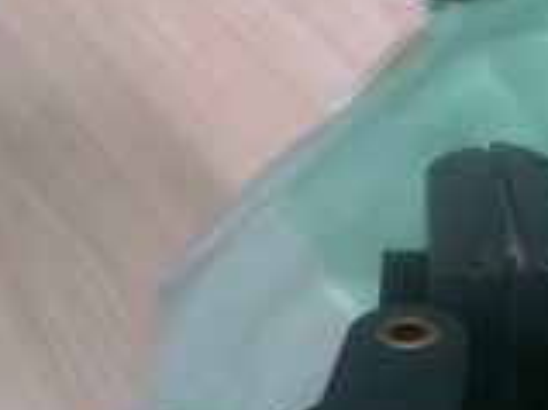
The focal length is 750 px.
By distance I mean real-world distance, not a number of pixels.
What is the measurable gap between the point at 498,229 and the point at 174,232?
0.24m

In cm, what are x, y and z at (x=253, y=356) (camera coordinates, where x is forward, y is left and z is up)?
(27.5, 0.6, -5.3)

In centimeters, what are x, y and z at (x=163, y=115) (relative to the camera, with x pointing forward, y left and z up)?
(34.5, 4.7, 4.0)

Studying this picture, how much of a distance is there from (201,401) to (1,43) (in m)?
0.22

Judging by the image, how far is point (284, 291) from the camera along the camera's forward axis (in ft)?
0.92

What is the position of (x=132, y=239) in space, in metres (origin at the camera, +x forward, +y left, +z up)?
(0.320, 0.055, -0.013)

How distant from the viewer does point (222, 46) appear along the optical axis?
353mm

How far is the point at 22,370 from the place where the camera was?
30.9 centimetres

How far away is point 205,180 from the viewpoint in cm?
32.2

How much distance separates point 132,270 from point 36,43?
145 millimetres

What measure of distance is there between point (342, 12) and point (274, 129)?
6.6 centimetres

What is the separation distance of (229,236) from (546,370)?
227 mm

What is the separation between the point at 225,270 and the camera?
11.58 inches

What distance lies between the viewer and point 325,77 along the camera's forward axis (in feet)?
1.07

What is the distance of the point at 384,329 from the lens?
7.2 centimetres

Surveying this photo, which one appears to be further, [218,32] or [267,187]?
[218,32]

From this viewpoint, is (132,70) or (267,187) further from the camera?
(132,70)

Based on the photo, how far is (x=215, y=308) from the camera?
0.29 m

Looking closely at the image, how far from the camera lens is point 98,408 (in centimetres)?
29.1

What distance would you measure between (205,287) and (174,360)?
2.8 cm
